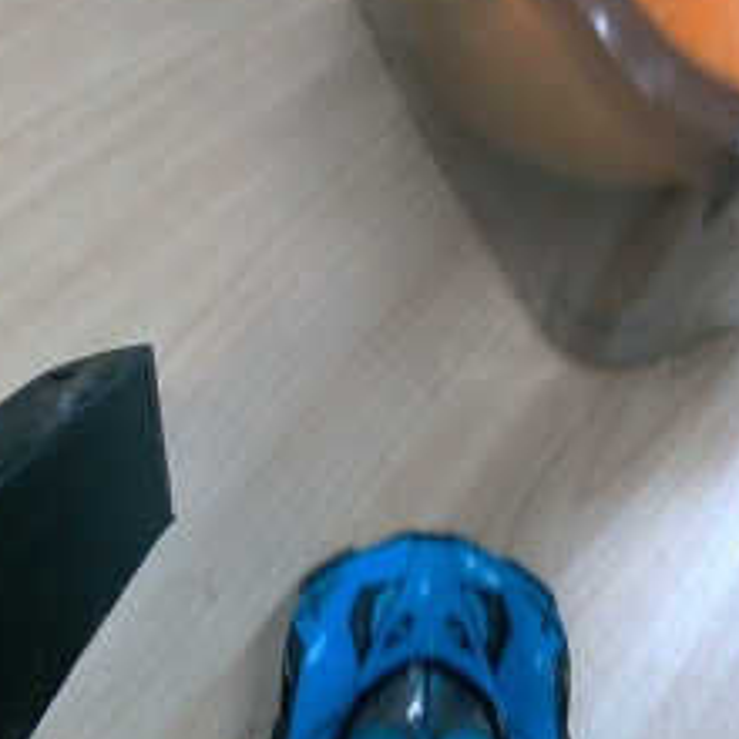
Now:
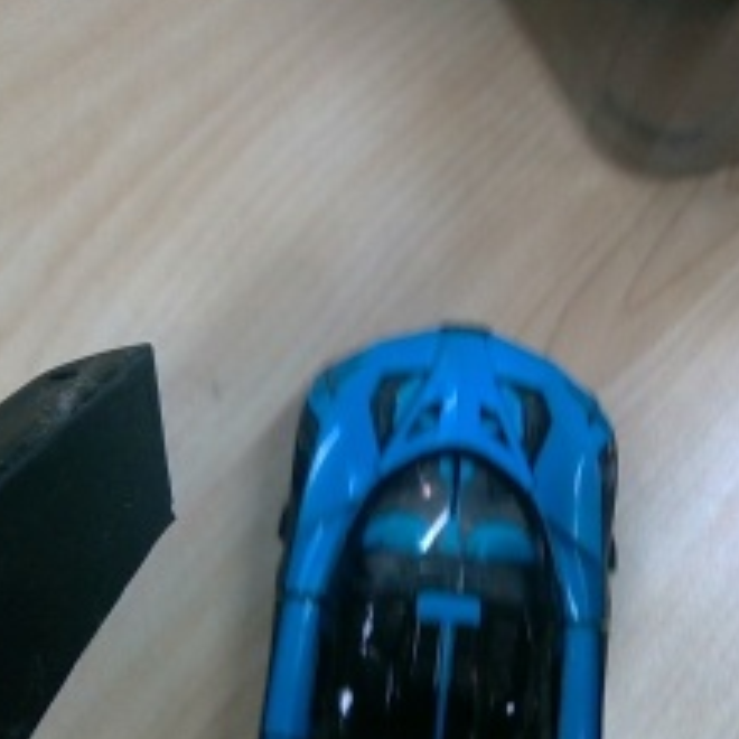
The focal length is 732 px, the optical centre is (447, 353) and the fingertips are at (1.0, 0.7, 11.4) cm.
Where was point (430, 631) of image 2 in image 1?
out of view
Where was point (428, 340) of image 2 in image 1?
[400, 550]
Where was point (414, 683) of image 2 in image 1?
out of view
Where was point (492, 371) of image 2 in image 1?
[456, 578]
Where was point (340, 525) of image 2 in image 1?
out of view
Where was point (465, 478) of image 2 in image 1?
[434, 689]
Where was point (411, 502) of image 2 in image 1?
[387, 714]
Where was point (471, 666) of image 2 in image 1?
out of view
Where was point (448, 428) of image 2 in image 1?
[418, 639]
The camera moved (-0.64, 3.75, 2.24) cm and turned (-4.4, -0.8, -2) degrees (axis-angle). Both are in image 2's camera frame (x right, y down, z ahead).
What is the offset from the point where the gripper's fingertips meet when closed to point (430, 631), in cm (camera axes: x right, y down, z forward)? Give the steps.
In image 1: out of view, so can't triangulate
Depth ≈ 13.0 cm
Right of the camera = (x − centre x) × depth / focal length = (430 − 447) × 13.0 / 732 = -0.3 cm
Down from the camera = (y − centre y) × depth / focal length = (631 − 353) × 13.0 / 732 = 4.9 cm
Offset = (right, down, depth) − fingertips = (-0.3, 4.9, 13.0) − (1.0, 0.7, 11.4) = (-1.3, 4.2, 1.6) cm
Between the fingers? no
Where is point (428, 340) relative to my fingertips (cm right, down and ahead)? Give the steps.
In image 1: (400, 550)
Lens distortion: small
Corrected for the turn = (400, 550) rotated by (4.4, 0.8, 2) degrees = (405, 489)
Disparity in y = 489 − 340 = 149 px
Pixels from centre = 489 − 353 = 136 px
Depth = (focal length × move down − pixels from centre × move ahead) / disparity = (732 × 3.75 − 136 × 2.24) / 149 = (2745 − 304.64) / 149 = 2440.36 / 149 = 16.4 cm
Right of the camera = (x − centre x) × depth / focal length = (428 − 447) × 16.4 / 732 = -0.4 cm
Down from the camera = (y − centre y) × depth / focal length = (340 − 353) × 16.4 / 732 = -0.3 cm
Offset = (right, down, depth) − fingertips = (-0.4, -0.3, 16.4) − (1.0, 0.7, 11.4) = (-1.4, -1.0, 5.0) cm
Between the fingers? no
